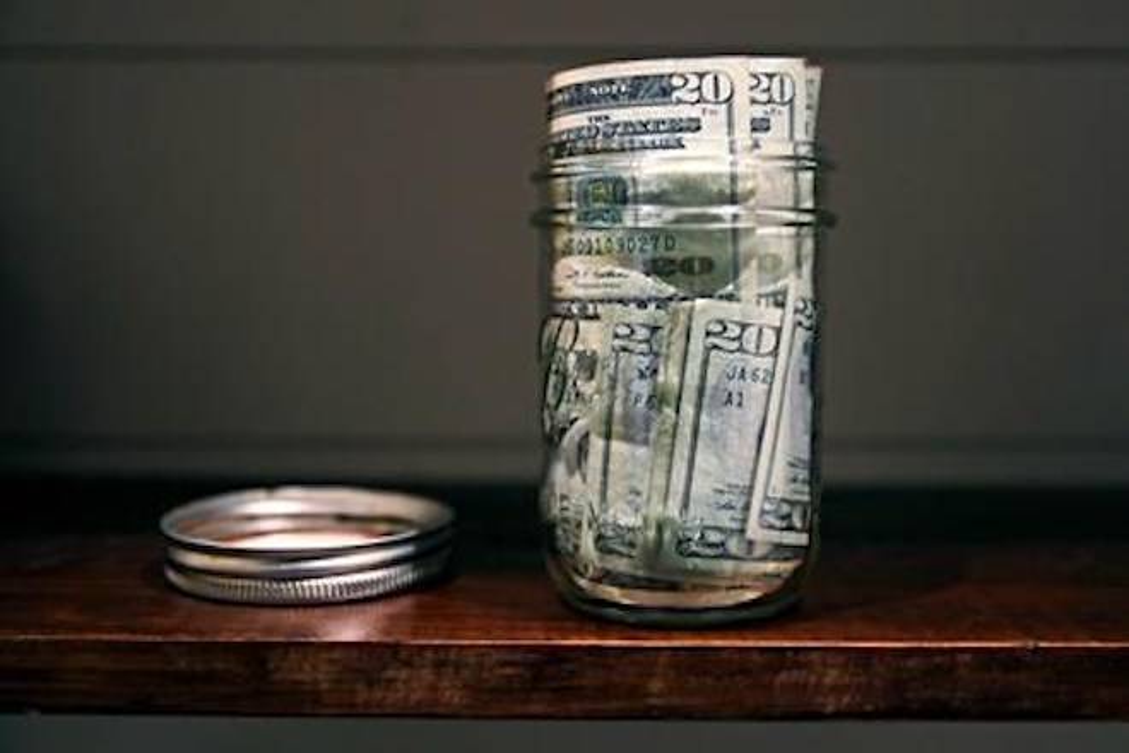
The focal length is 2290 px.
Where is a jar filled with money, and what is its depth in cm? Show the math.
Location: (679, 334)
Opposite edges: (679, 622), (685, 62)
Size in the image = √((685 − 679)² + (622 − 62)²) = 560 px
Physical size ≈ 15.6 cm
Depth = focal length × physical size ÷ size in the image = 2290 × 15.6 ÷ 560 = 63.8 cm
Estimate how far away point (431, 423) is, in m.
0.796
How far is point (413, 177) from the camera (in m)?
0.790
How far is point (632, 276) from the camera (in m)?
0.635
